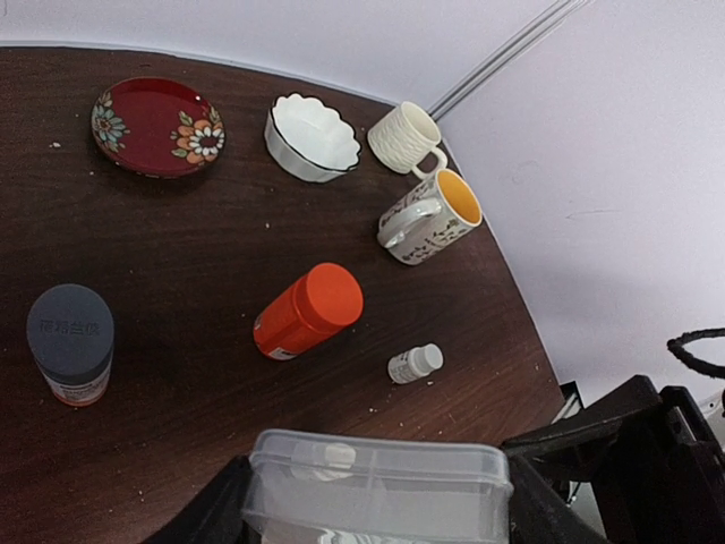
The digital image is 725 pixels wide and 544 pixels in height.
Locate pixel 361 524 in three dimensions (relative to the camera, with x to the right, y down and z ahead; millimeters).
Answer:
(-2, 50, 68)

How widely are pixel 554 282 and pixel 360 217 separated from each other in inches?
18.60

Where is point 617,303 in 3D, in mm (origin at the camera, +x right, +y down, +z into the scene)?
(489, 39, 655)

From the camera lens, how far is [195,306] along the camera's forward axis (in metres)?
0.318

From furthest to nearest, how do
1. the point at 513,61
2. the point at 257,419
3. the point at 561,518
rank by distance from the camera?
the point at 513,61, the point at 257,419, the point at 561,518

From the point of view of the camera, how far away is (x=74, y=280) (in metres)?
0.251

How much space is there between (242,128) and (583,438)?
484 mm

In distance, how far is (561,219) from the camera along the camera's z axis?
72.1cm

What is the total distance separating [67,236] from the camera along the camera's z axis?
25.8 cm

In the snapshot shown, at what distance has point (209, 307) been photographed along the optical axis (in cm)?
32.7

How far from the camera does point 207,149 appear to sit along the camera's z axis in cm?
38.3

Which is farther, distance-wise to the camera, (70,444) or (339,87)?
(339,87)

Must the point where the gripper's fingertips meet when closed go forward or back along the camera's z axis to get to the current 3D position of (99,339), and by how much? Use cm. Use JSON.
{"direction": "forward", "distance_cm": 7.2}

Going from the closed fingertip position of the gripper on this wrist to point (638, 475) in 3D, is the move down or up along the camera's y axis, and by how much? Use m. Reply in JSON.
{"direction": "down", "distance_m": 0.039}

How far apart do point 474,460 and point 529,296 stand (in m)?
0.786

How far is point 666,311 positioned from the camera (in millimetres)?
584

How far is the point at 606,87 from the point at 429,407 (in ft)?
2.276

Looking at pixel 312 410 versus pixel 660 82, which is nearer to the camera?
pixel 312 410

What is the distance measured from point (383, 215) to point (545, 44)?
0.581 metres

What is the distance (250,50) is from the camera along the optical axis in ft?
1.658

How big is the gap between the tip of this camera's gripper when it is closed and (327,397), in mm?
284

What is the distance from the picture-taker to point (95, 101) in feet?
1.042

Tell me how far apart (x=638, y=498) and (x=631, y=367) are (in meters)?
0.654

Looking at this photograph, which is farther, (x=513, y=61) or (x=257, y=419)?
(x=513, y=61)

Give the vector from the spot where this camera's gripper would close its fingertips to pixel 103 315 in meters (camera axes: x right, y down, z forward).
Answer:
(-0.148, -0.036, 0.079)

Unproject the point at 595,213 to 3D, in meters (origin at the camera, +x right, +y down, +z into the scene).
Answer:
(0.445, -0.140, 0.668)

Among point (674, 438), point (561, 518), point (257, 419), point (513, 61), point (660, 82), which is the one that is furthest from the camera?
point (513, 61)
